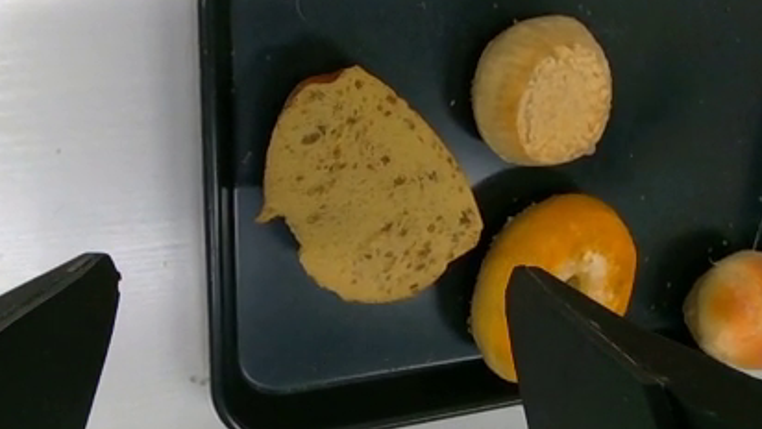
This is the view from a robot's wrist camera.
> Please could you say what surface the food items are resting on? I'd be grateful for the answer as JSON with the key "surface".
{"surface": "dark tray"}
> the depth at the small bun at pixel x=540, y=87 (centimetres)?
around 30.1 cm
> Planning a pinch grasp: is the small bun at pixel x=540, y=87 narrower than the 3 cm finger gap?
no
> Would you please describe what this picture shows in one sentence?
The picture shows a bread slice, a bagel-like ring and two small bun-like items on a dark tray, with black gripper fingers reaching in from the bottom.
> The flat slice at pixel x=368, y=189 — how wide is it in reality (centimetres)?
around 7.5 cm
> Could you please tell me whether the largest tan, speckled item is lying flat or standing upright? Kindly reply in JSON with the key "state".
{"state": "lying flat"}
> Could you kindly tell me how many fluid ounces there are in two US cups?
There are 16 US fluid ounces in two US cups.
